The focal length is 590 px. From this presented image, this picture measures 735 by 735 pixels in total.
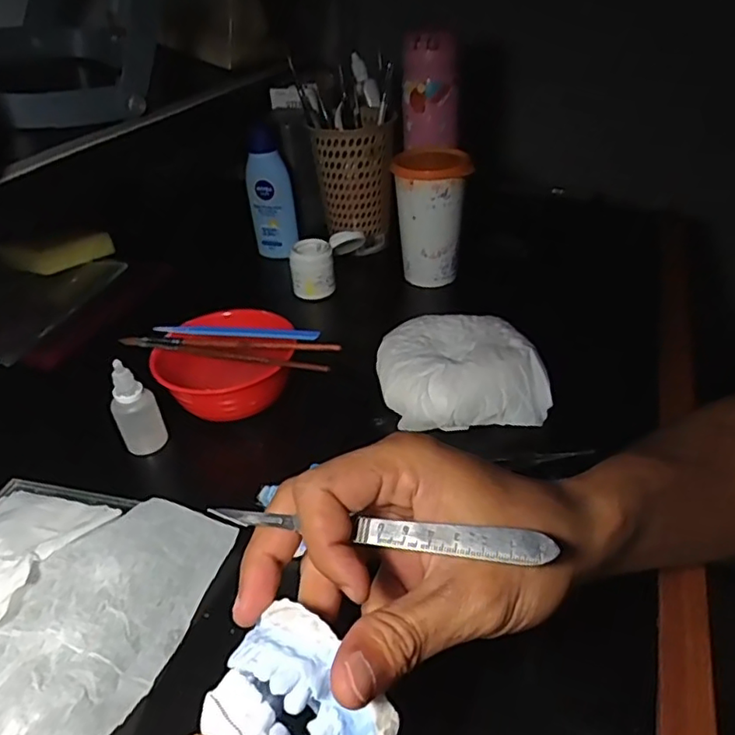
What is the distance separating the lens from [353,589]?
0.215 meters

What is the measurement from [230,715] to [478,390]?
11.02 inches

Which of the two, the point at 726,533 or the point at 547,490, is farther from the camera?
the point at 726,533

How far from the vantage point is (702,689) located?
0.279 meters

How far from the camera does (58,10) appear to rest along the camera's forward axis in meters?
0.575

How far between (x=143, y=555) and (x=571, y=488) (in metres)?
0.241

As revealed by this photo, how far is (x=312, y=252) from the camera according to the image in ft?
1.905

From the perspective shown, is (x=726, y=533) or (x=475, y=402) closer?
(x=726, y=533)

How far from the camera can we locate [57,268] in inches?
26.64

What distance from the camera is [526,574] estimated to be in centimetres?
21.3

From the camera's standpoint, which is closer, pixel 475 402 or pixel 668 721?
pixel 668 721

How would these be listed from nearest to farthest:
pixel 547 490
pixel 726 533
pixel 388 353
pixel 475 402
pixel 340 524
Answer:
pixel 340 524, pixel 547 490, pixel 726 533, pixel 475 402, pixel 388 353

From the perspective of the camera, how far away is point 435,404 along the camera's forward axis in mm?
419

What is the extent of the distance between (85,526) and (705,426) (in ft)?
1.185

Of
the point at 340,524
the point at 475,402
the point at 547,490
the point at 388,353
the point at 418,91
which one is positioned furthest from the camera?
the point at 418,91

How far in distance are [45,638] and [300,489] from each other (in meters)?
0.184

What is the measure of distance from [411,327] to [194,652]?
0.285m

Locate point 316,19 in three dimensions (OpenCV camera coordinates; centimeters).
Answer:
(-7.9, -54.8, 92.5)

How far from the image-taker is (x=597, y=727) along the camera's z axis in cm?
27.0

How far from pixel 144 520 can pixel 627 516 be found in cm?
26.8

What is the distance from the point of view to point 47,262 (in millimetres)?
667

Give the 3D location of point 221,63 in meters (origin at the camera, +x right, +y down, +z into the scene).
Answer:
(-0.167, -0.349, 0.675)

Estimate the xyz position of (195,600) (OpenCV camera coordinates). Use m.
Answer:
(-0.098, 0.133, 0.336)
